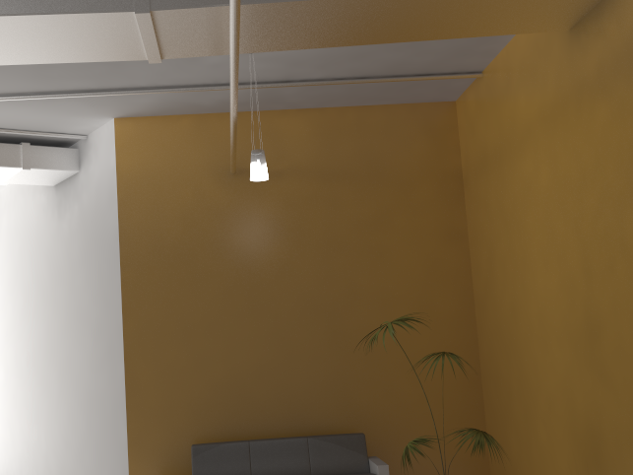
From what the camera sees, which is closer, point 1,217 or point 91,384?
point 91,384

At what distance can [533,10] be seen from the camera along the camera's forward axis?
21.5ft

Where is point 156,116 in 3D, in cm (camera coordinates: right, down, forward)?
(-188, -141, 1011)

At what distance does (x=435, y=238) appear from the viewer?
1024 centimetres

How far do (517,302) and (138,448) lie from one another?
439cm

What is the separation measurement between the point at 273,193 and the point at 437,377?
282cm

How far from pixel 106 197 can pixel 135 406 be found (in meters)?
2.46

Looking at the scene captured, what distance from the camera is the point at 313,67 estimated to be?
28.8ft

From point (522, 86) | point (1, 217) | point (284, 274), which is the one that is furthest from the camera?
point (1, 217)

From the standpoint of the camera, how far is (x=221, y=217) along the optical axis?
10.0m

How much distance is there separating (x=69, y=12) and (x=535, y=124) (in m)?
4.26

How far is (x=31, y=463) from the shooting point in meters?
12.4

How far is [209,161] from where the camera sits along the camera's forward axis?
33.1ft

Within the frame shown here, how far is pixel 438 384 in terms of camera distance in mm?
10034

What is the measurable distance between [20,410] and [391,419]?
6024 millimetres

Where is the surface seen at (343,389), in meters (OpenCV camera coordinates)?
(0.30, 1.72, 9.92)

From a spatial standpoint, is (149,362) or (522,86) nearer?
(522,86)

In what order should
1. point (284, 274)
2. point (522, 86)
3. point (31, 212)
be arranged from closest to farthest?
point (522, 86) < point (284, 274) < point (31, 212)

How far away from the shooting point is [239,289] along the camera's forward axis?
994cm

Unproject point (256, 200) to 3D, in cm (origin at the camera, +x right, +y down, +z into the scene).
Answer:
(-70, -43, 1009)

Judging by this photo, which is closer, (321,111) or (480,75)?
(480,75)

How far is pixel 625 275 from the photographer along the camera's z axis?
6.36 m

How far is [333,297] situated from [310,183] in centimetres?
134
